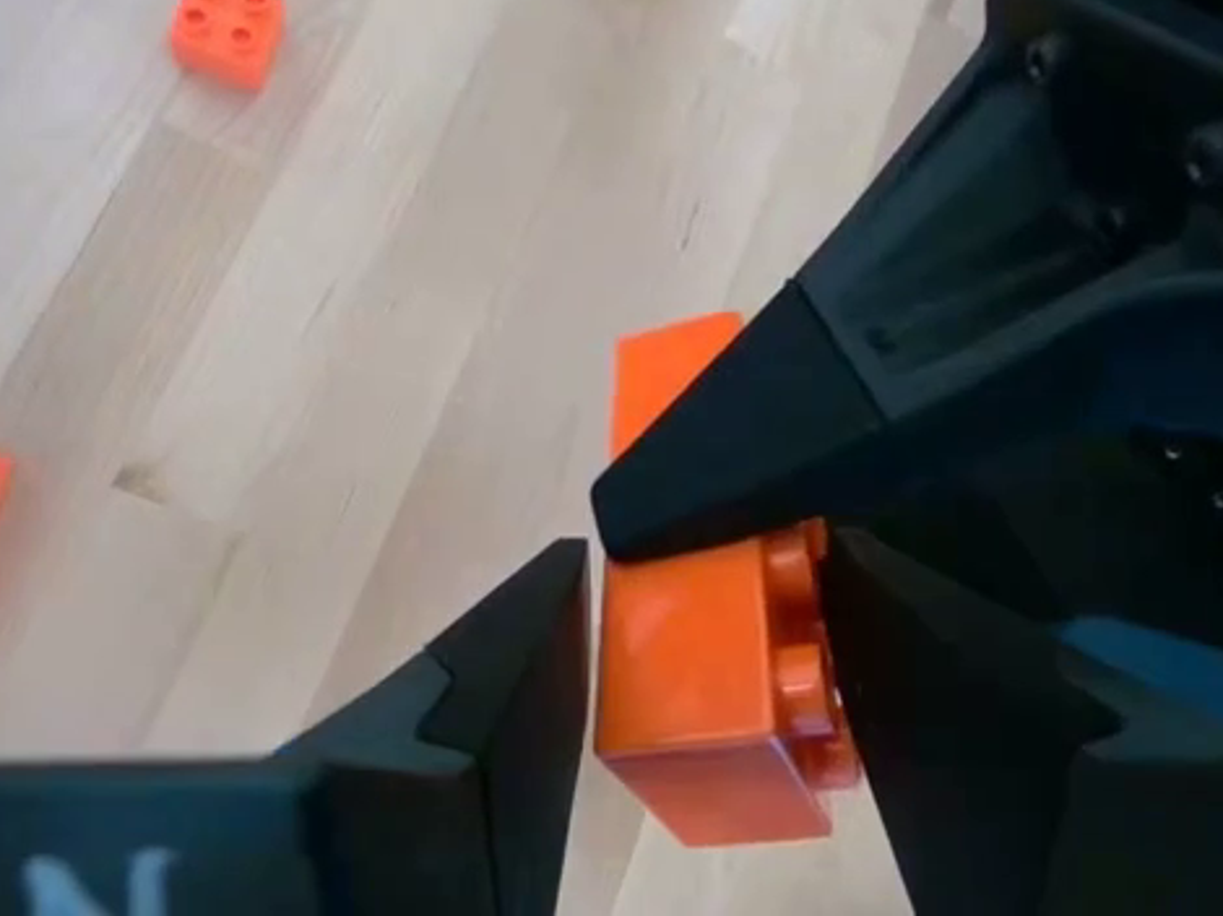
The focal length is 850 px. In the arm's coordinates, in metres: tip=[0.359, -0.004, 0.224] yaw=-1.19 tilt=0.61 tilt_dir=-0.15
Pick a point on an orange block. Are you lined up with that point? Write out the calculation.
Orange block: pixel (688, 670)
Spot straight below the gripper: (700, 590)
Offset right in the image ~ -0.008 m
Offset up in the image ~ -0.009 m
Image right, in the arm's axes = (cos(yaw), sin(yaw)) = (cos(-1.19), sin(-1.19)) = (0.372, -0.928)
Image up, in the arm's axes = (-sin(yaw), cos(yaw)) = (0.928, 0.372)
Move = offset right * image right + offset up * image up = -0.008 * (0.372, -0.928) + (-0.009) * (0.928, 0.372) = (-0.011, 0.004) m
Goal = tip + move = (0.359, -0.004) + (-0.011, 0.004) = (0.348, 0.000) m
Distance to move = sqrt((-0.011)**2 + 0.004**2) = 0.012 m
Lined up (within 0.02 m)? 0.012 < 0.02, so yes
